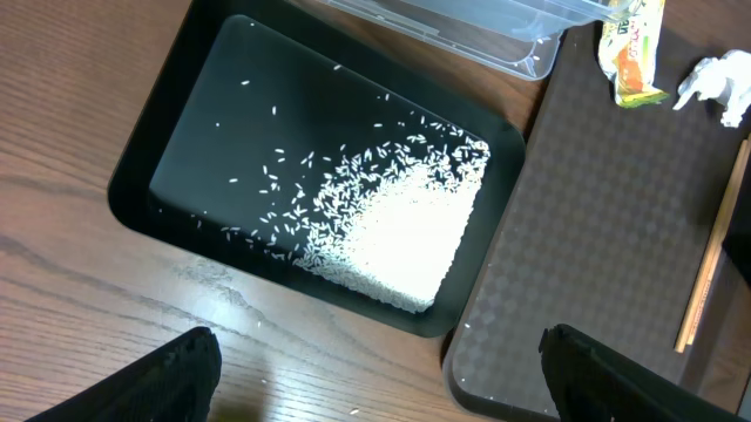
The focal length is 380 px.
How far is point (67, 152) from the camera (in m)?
0.28
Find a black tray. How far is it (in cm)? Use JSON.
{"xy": [162, 191], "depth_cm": 29.2}
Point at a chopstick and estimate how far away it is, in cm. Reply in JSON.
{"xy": [702, 283], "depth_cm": 40.8}
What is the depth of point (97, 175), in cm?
28.2
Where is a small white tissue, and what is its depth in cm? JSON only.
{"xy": [718, 80], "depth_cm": 37.8}
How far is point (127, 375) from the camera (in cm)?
7.0
